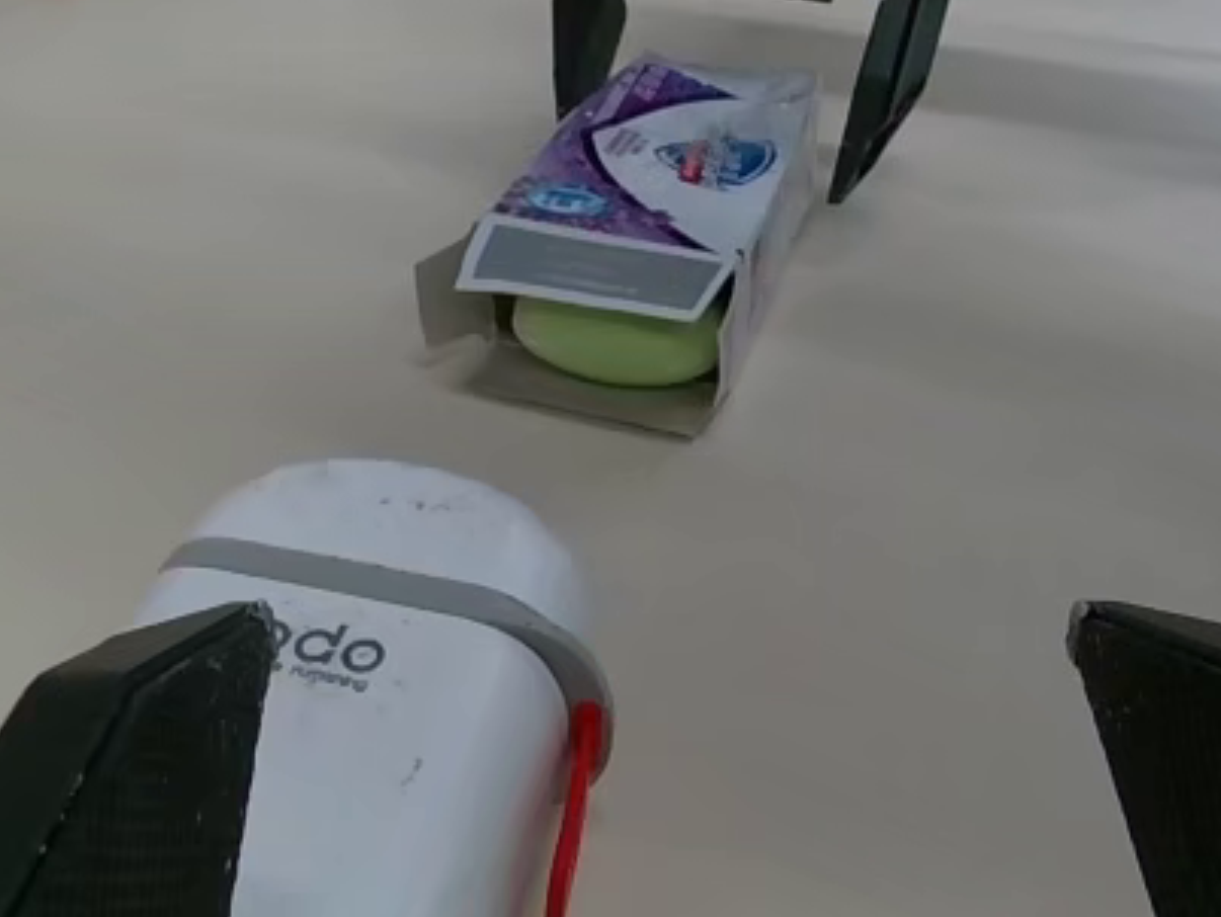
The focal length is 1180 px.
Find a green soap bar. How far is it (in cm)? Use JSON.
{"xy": [618, 344], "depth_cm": 27.2}
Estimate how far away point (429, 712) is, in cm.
16.0
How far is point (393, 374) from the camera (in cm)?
28.9
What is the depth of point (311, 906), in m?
0.137
